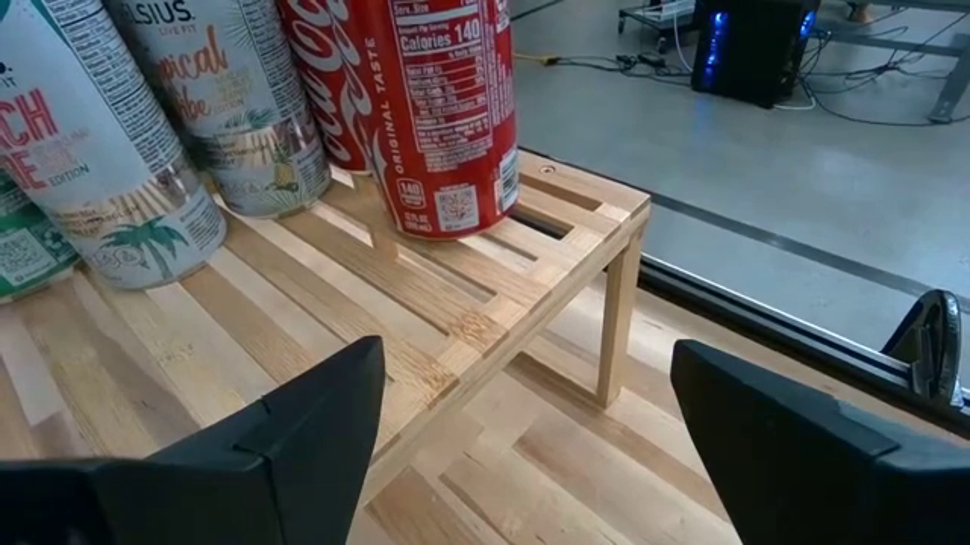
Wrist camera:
- Considering only straight-line distance, is the green can located at 38,258 more than 16 centimetres from the gripper's fingertips? (Y/N)
- Y
- From the camera's view, to reach the green can located at 38,258, which way must the red can located at 429,59 travel horizontally?
- Left
- Considering only the image's vertical axis, to reach the red can located at 429,59, which way does the green can located at 38,258 need to move?
- Up
- With a forward move of 10 centimetres, do the fingertips end up beyond where they'd be level with the red can located at 429,59? (Y/N)
- Y
